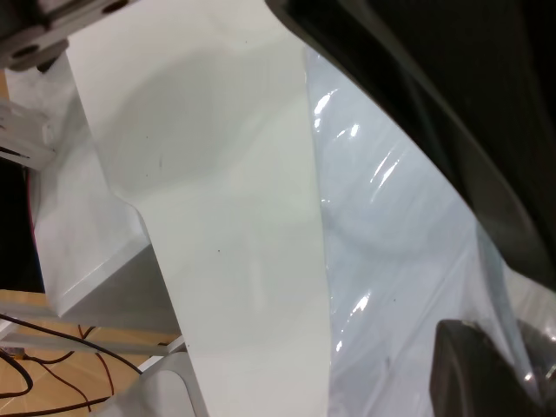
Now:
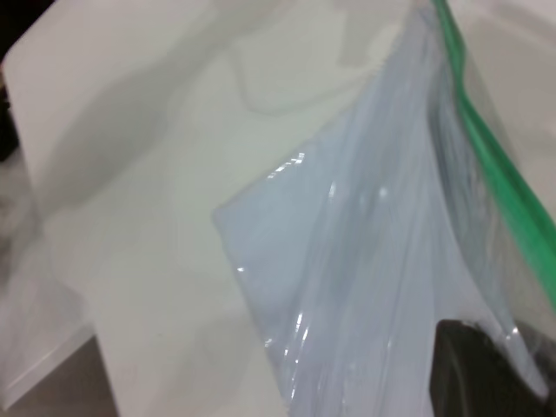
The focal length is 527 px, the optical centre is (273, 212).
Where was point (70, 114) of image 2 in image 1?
[117, 14]
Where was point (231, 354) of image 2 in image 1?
[297, 273]
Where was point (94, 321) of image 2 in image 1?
[151, 235]
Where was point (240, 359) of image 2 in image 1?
[307, 279]
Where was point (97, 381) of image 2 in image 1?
[148, 292]
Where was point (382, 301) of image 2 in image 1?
[475, 223]
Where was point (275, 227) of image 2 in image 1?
[348, 138]
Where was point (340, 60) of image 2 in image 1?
out of view
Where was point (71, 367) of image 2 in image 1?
[123, 278]
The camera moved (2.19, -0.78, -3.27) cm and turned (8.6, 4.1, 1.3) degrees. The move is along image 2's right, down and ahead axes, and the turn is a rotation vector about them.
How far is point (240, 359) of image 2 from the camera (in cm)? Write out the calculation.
In image 1: (307, 279)
Lens distortion: small
Without the rotation = (307, 279) rotated by (-8.6, -4.1, -1.3) degrees = (272, 361)
Parallax in x = 272 - 240 = 32 px
Pixels from centre = 272 - 273 = -1 px
Depth = (focal length · move right - pixels from centre · move ahead) / parallax = (527 · 2.19 - (-1) · (-3.27)) / 32 = (1154.13 - 3.27) / 32 = 1150.86 / 32 = 36.0 cm
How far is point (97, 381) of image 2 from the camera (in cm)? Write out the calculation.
In image 1: (148, 292)
Lens distortion: small
Without the rotation = (148, 292) rotated by (-8.6, -4.1, -1.3) degrees = (105, 381)
Parallax in x = 105 - 97 = 8 px, too small to triangulate
Depth ≈ 102.9 cm
